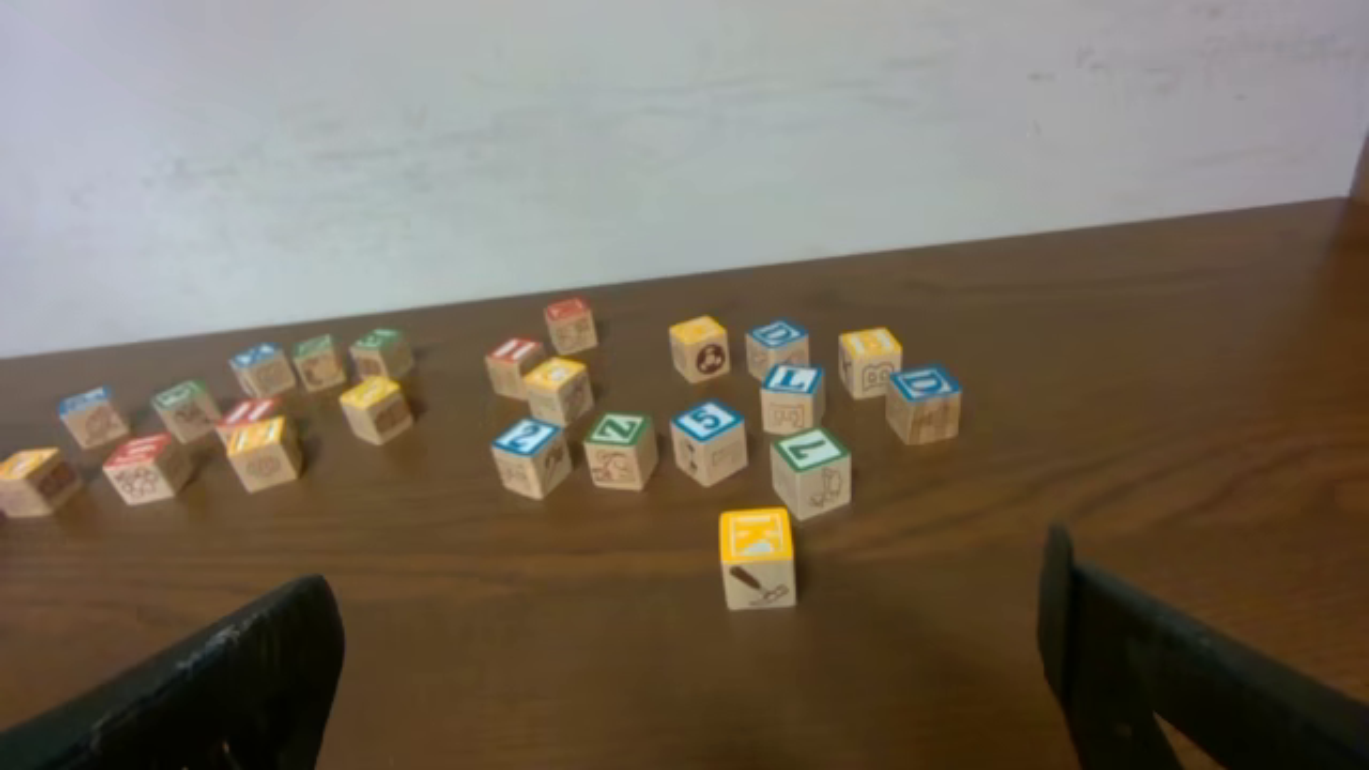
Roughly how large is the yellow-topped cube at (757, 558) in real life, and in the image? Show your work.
True span ≈ 4.2 cm
Edge pixels: (754, 511), (761, 609)
Span in the image = sqrt((761 - 754)^2 + (609 - 511)^2) = 98 px
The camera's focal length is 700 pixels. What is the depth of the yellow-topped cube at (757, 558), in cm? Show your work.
Depth = focal length * true span / span in the image = 700 * 4.2 / 98 = 30.0 cm
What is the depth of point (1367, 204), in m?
0.557
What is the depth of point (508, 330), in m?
0.571
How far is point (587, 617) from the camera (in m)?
0.309
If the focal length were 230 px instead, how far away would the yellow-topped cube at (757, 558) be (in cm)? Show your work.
Depth = focal length * true span / span in the image = 230 * 4.2 / 98 = 9.9 cm
